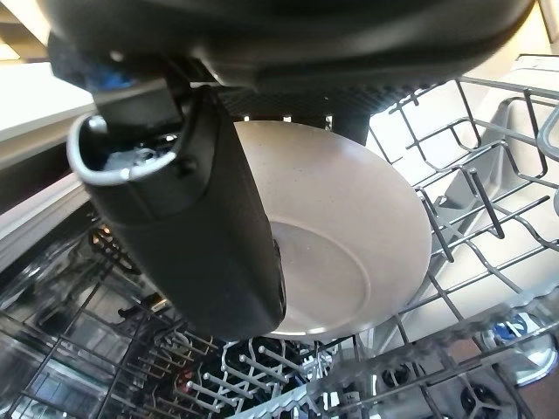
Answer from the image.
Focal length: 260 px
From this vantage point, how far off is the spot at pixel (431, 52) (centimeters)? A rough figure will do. Close to 5 centimeters.
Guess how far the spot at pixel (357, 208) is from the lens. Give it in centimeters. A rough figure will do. Close to 12 centimeters.
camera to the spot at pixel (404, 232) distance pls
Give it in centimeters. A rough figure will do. That's 12 centimeters.
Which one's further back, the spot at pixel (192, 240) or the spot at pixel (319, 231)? The spot at pixel (319, 231) is the more distant one.
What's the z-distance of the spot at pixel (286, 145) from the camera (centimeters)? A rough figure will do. That's 11 centimeters.
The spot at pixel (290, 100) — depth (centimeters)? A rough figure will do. I'd say 7 centimeters.
